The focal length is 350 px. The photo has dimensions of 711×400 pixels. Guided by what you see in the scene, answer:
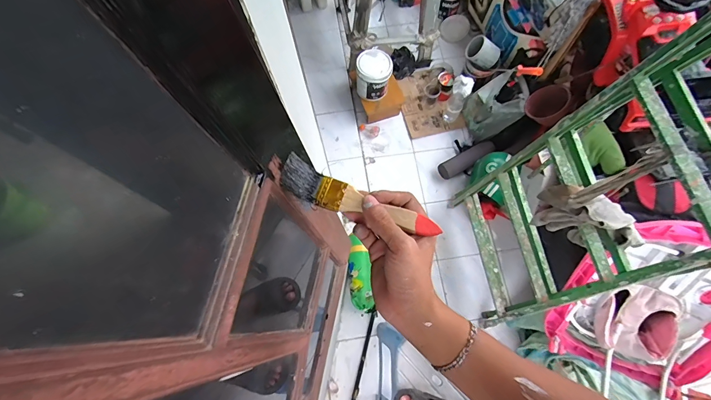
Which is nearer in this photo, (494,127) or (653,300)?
(653,300)

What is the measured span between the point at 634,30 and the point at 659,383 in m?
1.306

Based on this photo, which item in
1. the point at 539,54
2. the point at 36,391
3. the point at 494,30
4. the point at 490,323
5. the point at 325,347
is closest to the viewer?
the point at 36,391

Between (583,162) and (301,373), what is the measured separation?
3.200 ft

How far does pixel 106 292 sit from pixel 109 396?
6.957 feet

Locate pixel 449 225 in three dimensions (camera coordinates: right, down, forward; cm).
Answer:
(47.0, 12.9, 175.7)

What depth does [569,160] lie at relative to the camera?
102.7 centimetres

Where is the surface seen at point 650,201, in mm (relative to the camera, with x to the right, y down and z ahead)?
(1002, 5, 1189)

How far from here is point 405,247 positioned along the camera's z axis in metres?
0.314

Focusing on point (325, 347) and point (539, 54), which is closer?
point (325, 347)

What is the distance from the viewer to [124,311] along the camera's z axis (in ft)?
6.223

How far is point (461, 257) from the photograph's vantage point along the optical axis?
5.399 ft

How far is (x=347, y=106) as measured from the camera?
6.772 feet

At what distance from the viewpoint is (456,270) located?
1.634 m

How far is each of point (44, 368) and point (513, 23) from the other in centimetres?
217.6

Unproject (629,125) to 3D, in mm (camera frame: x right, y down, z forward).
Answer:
(1050, -284, 1342)

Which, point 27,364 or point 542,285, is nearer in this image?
point 27,364

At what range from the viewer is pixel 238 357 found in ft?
1.006

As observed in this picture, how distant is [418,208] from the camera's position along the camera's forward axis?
36.0 cm

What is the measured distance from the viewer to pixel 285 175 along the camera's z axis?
0.341m

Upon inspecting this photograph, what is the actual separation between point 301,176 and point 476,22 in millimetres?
2233

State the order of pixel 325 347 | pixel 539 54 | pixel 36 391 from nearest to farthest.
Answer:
pixel 36 391 < pixel 325 347 < pixel 539 54

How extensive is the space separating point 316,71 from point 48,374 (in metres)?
2.009
